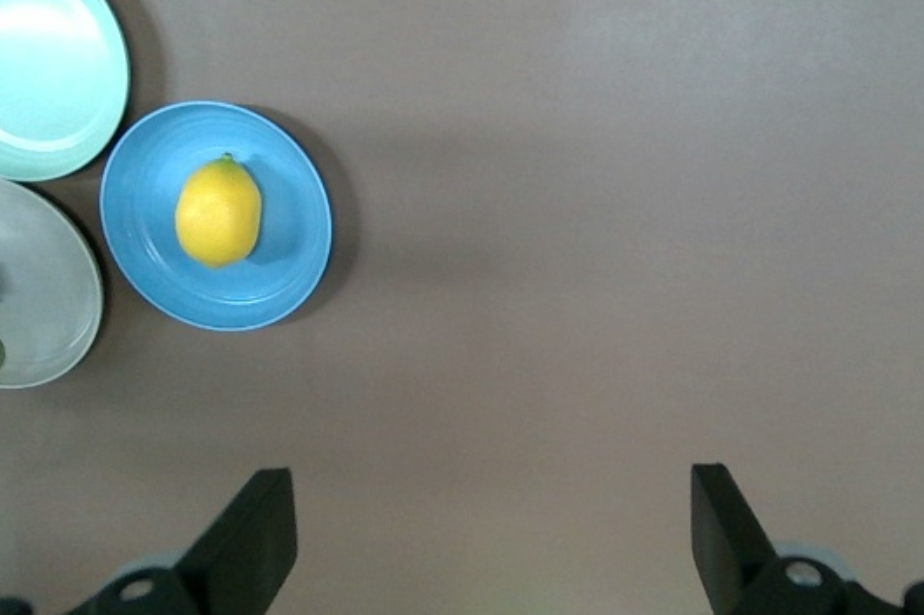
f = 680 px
Question: If this photo were printed on thin paper and viewed from the printed side, on which side would the blue plate at (246, 295) be: right or left? Format: JSON
Answer: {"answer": "left"}

Question: Splitting the image down the middle and listing items per half, on which half's list, left or right, does the lemon at (218, 201) not appear? Format: JSON
Answer: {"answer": "right"}

